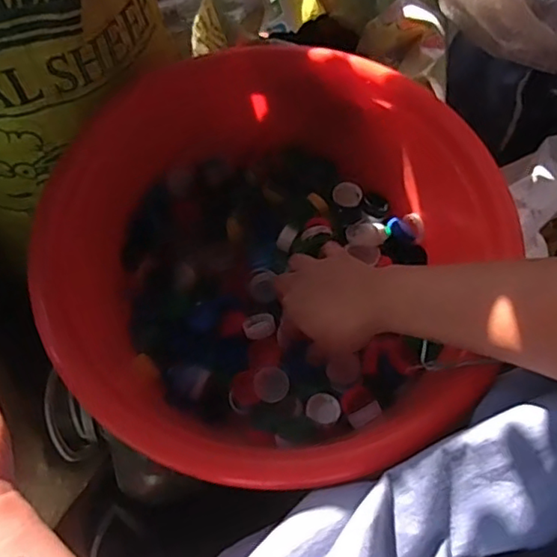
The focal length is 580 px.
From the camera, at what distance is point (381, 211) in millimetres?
598

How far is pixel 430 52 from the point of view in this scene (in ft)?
1.949

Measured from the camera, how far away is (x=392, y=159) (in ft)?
1.930

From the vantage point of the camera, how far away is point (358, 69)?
547 mm

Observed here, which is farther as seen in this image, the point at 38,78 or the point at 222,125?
the point at 222,125

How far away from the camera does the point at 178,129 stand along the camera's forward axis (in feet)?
1.933

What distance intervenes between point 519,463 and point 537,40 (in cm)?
42.0

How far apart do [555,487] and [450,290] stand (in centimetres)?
14.4

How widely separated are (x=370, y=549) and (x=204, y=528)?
0.300 m

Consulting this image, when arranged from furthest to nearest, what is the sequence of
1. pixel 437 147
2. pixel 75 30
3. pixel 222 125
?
pixel 222 125, pixel 437 147, pixel 75 30

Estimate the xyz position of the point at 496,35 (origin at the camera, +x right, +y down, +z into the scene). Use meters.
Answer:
(0.224, -0.250, 0.601)

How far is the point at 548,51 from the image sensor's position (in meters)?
0.582

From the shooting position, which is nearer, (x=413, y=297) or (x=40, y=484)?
(x=413, y=297)

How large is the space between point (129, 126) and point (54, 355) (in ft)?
0.805

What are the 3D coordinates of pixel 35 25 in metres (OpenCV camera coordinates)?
(-0.187, -0.195, 0.449)

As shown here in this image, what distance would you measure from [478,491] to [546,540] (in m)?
0.055

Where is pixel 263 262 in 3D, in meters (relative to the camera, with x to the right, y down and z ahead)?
(-0.015, -0.016, 0.590)

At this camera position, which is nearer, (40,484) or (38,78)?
(38,78)

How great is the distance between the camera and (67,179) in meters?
0.508

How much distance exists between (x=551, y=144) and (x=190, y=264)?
440mm

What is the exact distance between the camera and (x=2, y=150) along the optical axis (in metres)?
0.542

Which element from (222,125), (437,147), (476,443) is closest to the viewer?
(476,443)

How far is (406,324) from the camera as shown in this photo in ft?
1.337
